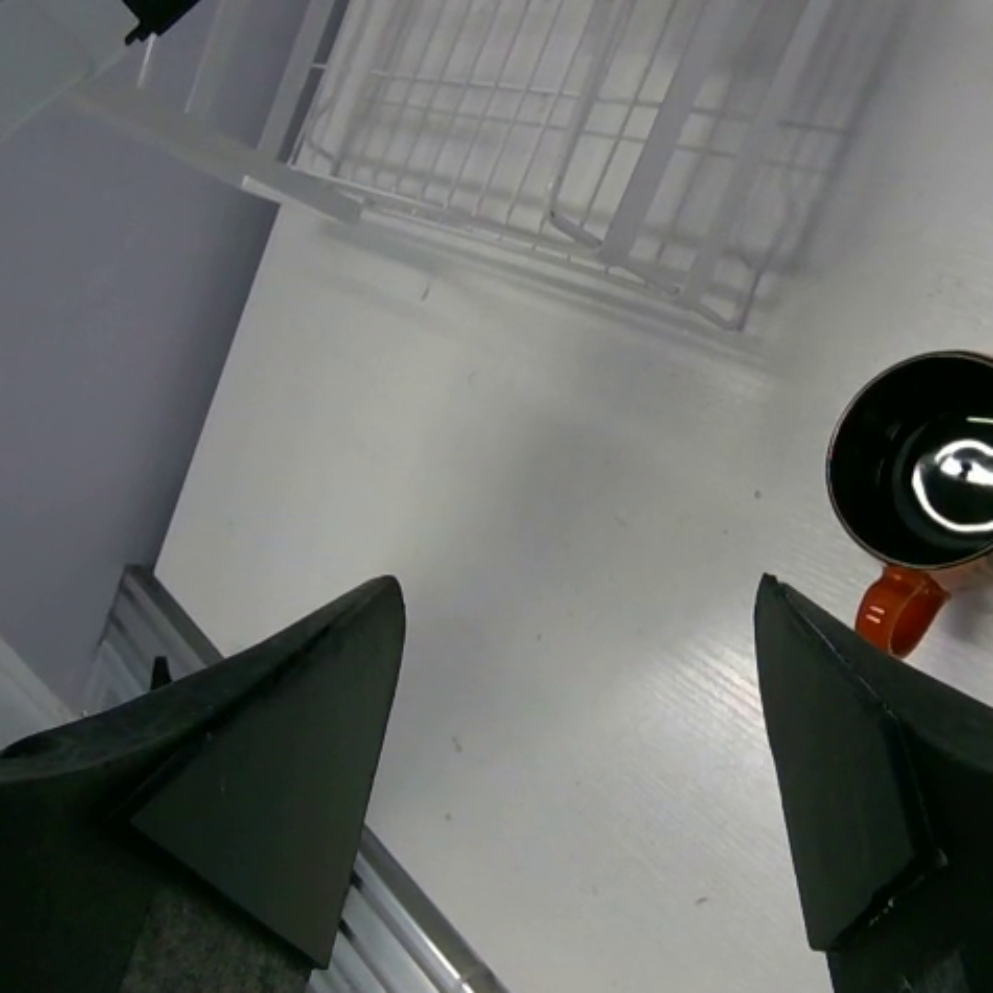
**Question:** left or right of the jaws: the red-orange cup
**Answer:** right

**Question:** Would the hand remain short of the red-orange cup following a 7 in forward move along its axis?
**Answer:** nope

